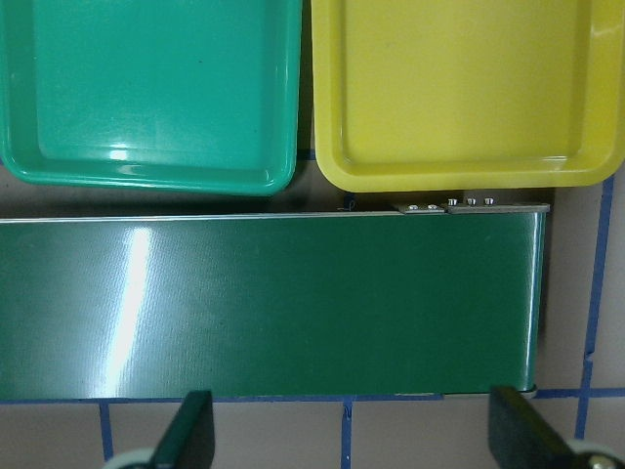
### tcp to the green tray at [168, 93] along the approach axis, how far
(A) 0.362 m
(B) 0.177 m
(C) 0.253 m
(C) 0.253 m

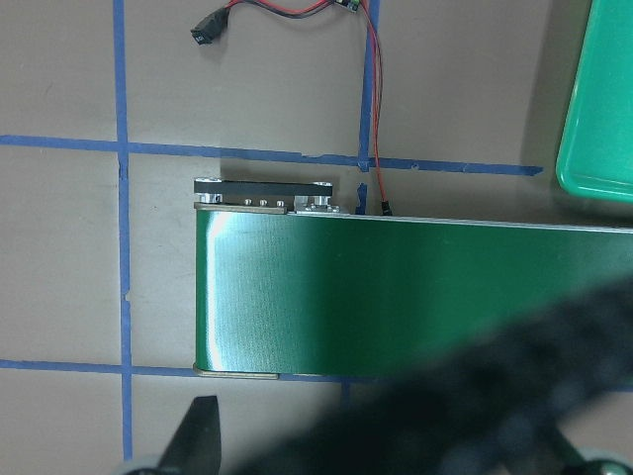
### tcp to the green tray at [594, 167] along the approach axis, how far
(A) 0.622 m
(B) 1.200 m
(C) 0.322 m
(C) 0.322 m

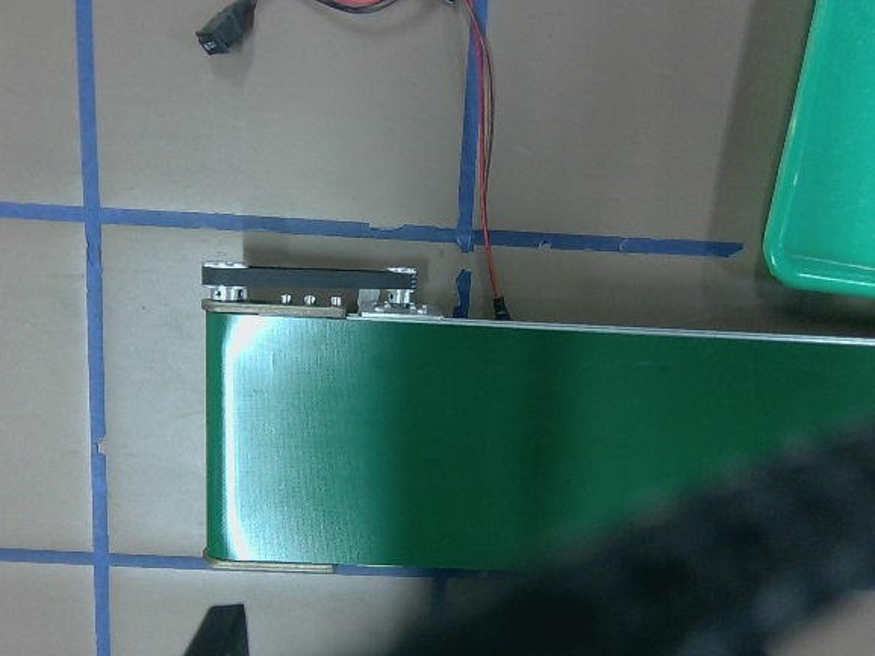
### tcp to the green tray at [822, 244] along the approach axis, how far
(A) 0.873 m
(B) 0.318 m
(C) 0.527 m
(B) 0.318 m

